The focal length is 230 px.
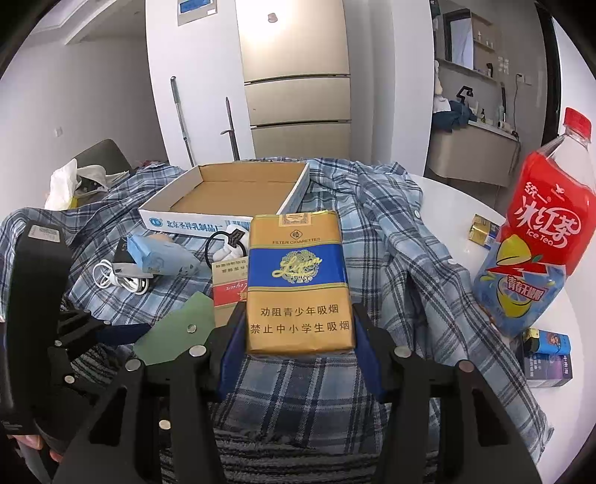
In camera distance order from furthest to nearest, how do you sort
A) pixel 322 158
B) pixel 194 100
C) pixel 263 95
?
pixel 194 100, pixel 263 95, pixel 322 158

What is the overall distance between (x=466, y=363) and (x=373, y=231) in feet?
0.744

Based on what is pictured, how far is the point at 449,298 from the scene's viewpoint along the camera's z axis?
0.602 ft

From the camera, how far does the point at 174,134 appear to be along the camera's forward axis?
1532 millimetres

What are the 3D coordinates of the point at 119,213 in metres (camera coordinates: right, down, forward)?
(-0.354, -0.071, 0.351)

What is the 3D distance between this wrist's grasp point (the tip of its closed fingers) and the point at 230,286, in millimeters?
69

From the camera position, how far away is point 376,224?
26.2 cm

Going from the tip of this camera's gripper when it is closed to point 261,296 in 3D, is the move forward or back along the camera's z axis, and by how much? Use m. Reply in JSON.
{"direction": "back", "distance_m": 0.021}

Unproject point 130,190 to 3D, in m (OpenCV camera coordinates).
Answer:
(-0.405, -0.140, 0.435)

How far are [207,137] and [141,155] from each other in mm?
1971

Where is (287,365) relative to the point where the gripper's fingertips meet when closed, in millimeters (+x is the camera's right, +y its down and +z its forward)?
(-9, 54, 32)

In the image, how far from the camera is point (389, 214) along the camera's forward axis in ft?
0.815

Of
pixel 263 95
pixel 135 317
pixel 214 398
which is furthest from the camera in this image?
pixel 263 95

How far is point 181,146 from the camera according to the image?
5.267ft

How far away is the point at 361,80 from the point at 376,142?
1.577 ft

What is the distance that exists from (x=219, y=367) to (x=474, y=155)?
1.646m

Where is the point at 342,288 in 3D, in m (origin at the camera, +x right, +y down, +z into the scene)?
(0.022, 0.019, 0.108)

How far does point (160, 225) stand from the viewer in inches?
11.87

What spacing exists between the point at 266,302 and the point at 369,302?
5.04 inches

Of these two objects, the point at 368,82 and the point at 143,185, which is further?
the point at 368,82

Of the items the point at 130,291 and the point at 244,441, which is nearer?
the point at 244,441

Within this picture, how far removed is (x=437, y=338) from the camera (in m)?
0.136

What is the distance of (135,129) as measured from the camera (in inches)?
92.31

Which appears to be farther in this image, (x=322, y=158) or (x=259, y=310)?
(x=322, y=158)

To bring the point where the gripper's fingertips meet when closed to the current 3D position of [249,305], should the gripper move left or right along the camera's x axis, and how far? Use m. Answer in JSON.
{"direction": "left", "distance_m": 0.024}

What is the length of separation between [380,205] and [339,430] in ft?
0.784

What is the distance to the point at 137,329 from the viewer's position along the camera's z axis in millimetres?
150
